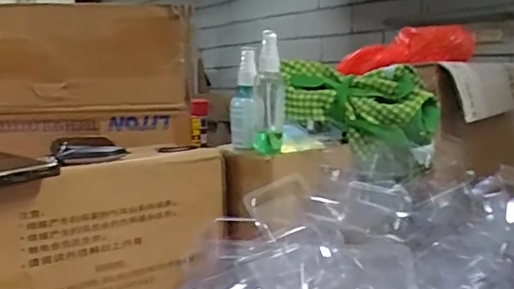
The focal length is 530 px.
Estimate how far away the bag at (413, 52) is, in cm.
79.8
